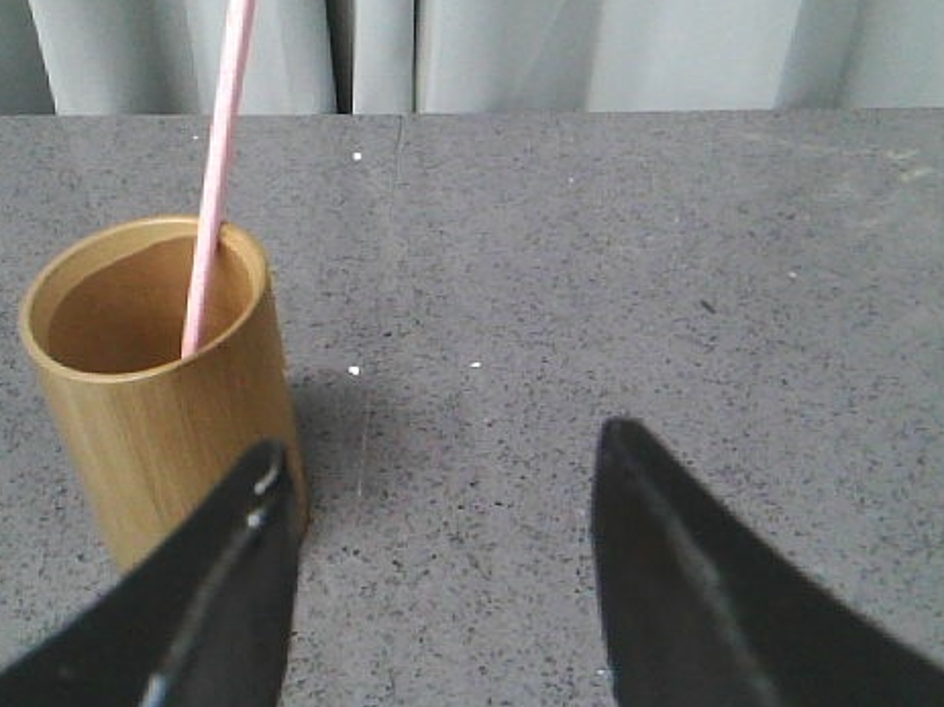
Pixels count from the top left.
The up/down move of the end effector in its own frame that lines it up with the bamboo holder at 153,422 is 9.3 cm down.
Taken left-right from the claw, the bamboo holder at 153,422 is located 9.1 cm to the left.
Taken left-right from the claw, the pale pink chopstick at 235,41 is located 7.4 cm to the left.
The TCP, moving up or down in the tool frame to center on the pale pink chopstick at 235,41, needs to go 1.1 cm up.
